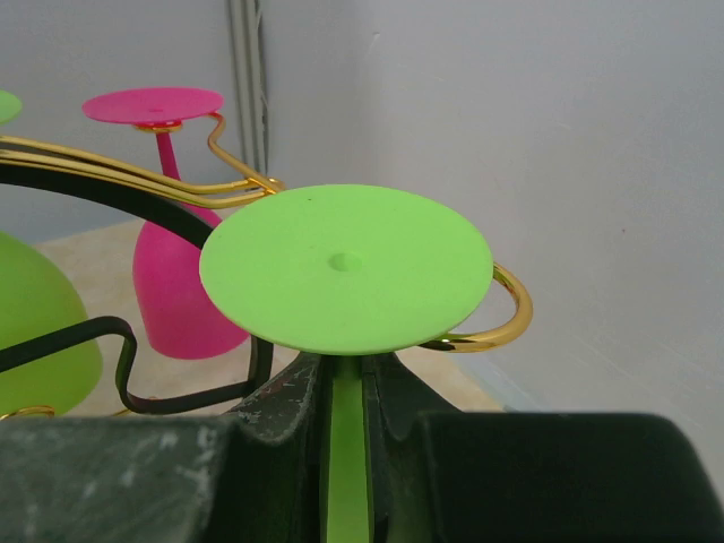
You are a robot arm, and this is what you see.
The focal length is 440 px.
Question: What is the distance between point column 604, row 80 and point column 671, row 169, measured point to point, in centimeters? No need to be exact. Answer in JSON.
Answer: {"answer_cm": 7}

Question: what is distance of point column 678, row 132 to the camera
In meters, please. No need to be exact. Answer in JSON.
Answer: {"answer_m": 0.26}

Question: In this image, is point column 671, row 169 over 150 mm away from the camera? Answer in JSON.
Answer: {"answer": true}

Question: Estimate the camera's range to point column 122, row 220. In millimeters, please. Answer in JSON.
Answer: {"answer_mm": 635}

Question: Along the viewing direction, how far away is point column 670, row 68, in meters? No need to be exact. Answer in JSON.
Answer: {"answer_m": 0.25}

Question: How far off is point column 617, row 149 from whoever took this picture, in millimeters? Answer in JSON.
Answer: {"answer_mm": 287}

